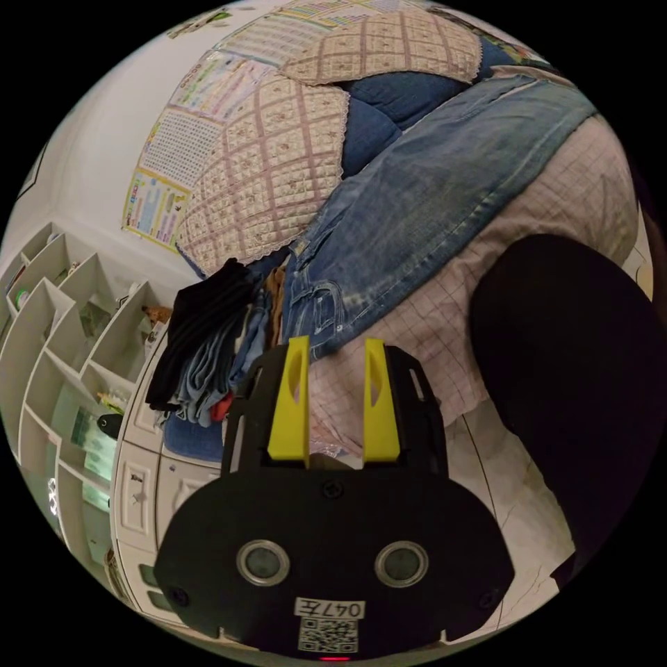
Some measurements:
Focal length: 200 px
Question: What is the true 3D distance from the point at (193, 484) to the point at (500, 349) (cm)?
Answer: About 155.6 centimetres

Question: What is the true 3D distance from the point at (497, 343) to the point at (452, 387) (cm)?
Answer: About 13.0 centimetres

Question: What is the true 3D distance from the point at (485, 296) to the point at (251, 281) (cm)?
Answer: About 76.0 centimetres

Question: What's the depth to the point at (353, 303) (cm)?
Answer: About 32.5 centimetres

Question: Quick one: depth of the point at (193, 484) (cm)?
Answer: About 82.4 centimetres

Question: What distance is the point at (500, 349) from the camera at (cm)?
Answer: About 16.5 centimetres

